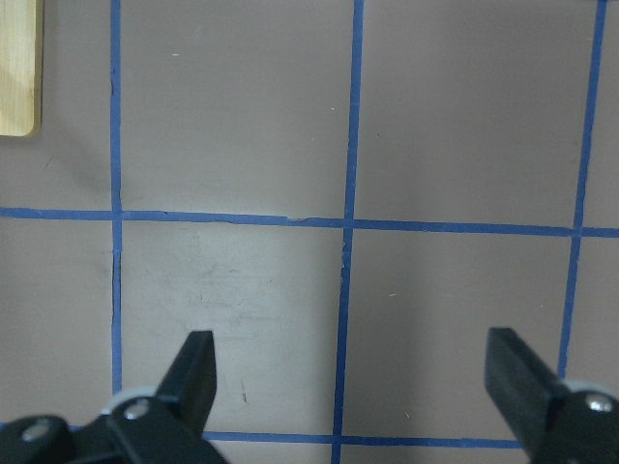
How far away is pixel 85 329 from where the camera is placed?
0.48m

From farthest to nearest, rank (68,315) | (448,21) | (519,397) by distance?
(68,315), (448,21), (519,397)

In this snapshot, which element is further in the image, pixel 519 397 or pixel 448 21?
pixel 448 21

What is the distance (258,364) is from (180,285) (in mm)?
119

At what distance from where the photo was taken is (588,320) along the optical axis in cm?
48.4

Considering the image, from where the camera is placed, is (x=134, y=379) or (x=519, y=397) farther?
(x=134, y=379)

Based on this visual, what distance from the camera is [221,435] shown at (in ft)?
1.62

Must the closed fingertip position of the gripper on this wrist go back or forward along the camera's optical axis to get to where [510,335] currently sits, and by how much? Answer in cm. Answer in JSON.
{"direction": "back", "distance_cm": 2.5}

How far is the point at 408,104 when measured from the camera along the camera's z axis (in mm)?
458

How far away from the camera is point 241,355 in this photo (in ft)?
1.59

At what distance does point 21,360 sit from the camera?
1.587ft

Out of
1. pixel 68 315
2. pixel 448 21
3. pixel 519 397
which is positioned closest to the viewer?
pixel 519 397

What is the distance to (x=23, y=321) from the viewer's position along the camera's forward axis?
0.48 meters

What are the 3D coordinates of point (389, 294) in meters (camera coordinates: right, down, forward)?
(0.076, 0.068, 0.479)

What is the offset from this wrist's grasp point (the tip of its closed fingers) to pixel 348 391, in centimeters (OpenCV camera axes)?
(2.3, 13.6, 33.2)

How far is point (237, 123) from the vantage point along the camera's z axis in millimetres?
459

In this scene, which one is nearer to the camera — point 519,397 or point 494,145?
point 519,397

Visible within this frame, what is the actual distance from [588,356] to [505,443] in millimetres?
132

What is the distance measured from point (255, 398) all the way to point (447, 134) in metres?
0.34

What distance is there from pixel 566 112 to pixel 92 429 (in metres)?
0.50

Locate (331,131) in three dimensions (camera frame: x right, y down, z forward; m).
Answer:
(0.014, -0.100, 0.461)

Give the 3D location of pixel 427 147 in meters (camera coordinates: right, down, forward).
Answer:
(0.112, -0.085, 0.463)

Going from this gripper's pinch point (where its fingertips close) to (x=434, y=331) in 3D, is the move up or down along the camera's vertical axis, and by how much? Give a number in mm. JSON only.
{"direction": "down", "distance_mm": 69}

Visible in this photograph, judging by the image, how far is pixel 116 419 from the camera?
0.10 meters

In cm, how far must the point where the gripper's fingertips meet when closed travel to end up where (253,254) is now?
32.4

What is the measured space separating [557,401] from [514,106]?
0.42 metres

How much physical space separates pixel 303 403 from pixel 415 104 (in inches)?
13.30
